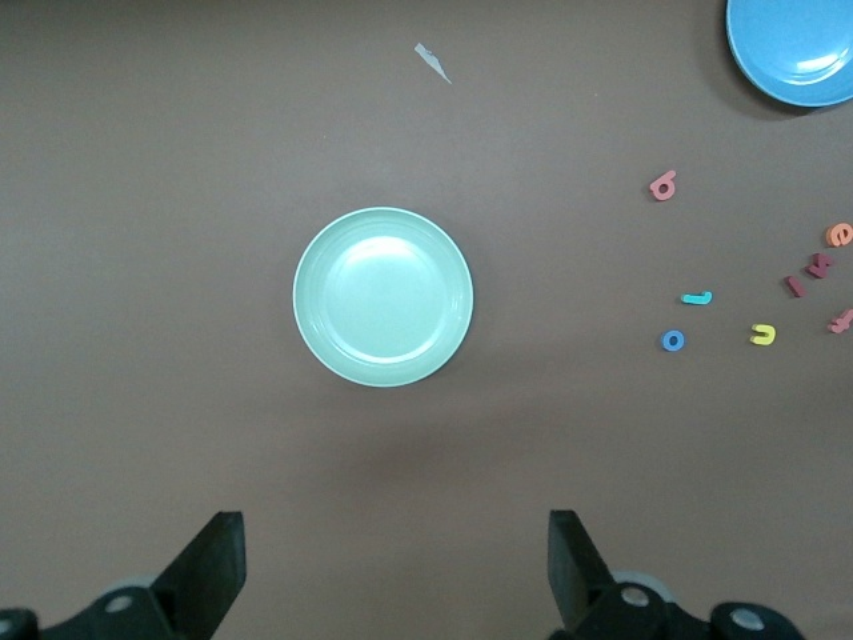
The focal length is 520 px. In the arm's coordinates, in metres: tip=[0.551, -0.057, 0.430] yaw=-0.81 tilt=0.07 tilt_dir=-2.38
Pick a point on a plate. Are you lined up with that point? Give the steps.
Plate: at (383, 290)
Spot straight below the gripper: (421, 320)
Error right in the picture ≈ -0.043 m
Error up in the picture ≈ 0.035 m
Picture right, in the arm's axes = (cos(yaw), sin(yaw)) = (cos(-0.81), sin(-0.81)) = (0.689, -0.724)
Picture up, in the arm's axes = (-sin(yaw), cos(yaw)) = (0.724, 0.689)
Move = error right × picture right + error up × picture up = -0.043 × (0.689, -0.724) + 0.035 × (0.724, 0.689) = (-0.004, 0.055) m
New position = tip + move = (0.551, -0.057) + (-0.004, 0.055) = (0.547, -0.002) m
Distance to move = √((-0.004)² + 0.055²) = 0.055 m
Lined up (within 0.02 m)? 0.055 ≥ 0.02, so no
